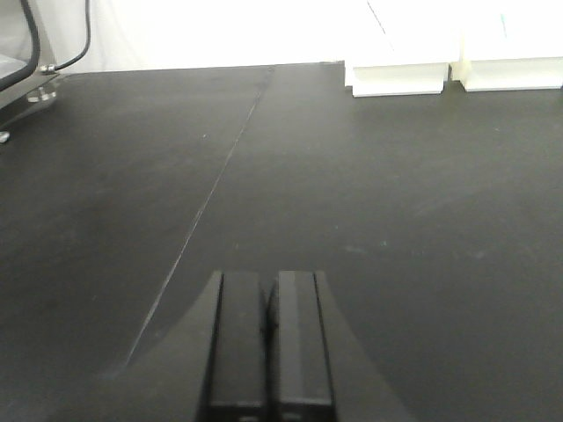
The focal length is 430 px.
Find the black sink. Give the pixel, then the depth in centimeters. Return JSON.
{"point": null, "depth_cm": null}

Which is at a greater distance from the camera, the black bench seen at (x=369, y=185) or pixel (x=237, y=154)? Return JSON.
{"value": "pixel (x=237, y=154)"}

